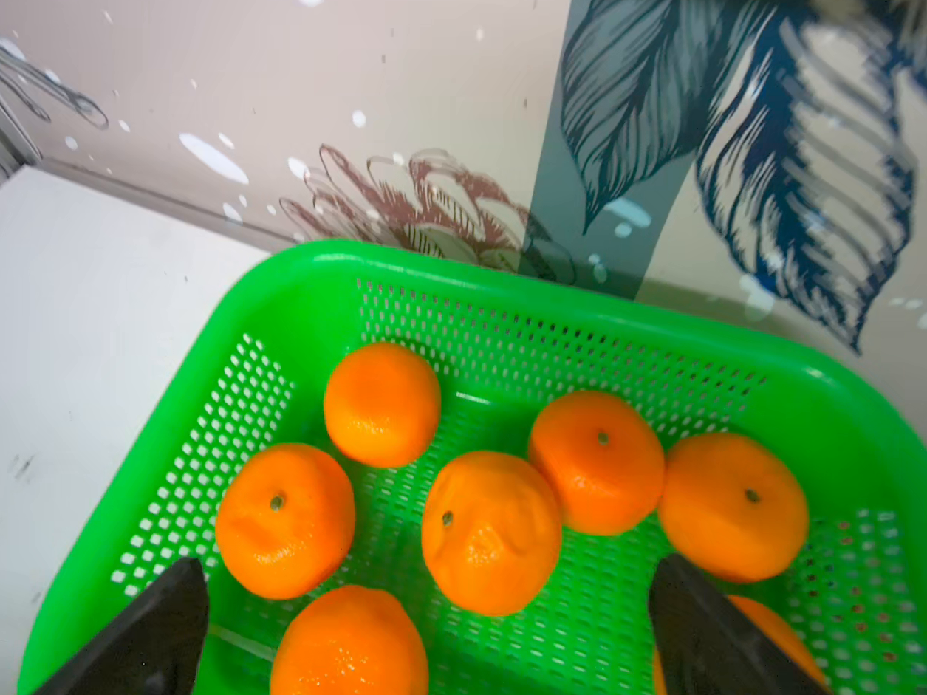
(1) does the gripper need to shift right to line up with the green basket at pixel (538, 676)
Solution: Yes
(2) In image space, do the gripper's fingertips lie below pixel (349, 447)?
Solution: Yes
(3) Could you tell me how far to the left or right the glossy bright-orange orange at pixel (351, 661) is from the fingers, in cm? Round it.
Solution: 4 cm to the left
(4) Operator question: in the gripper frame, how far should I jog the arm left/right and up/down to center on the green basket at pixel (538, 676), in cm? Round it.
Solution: 6 cm to the right, 20 cm down
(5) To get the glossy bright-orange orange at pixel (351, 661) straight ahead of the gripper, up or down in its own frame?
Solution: Down
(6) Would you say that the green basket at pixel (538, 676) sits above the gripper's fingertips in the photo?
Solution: No
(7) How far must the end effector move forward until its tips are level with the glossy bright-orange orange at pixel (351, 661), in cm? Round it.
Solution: 7 cm
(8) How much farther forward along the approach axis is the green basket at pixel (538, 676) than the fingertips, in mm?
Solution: 92 mm
